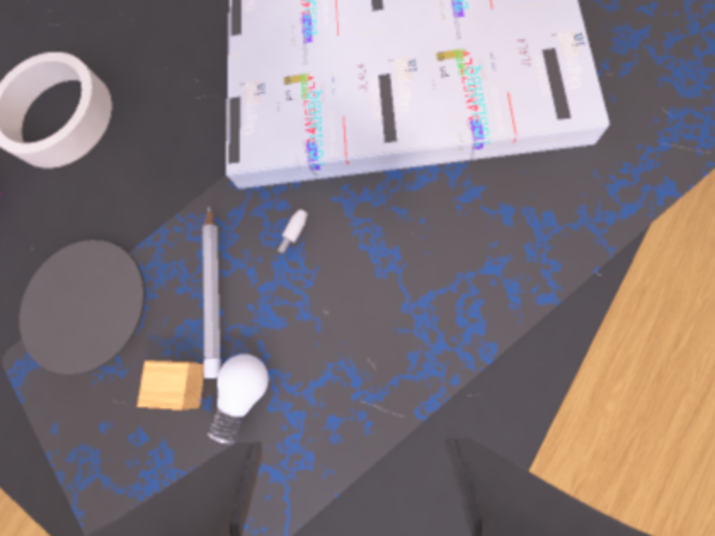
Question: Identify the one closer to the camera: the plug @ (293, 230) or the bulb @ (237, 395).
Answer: the bulb

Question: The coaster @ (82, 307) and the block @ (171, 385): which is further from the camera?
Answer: the coaster

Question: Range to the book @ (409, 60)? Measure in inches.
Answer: about 12.1 inches

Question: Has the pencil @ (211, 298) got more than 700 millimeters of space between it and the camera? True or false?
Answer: false

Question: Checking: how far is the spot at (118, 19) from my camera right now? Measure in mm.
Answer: about 385 millimeters

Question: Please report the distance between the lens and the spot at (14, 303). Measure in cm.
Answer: about 32.7 centimeters

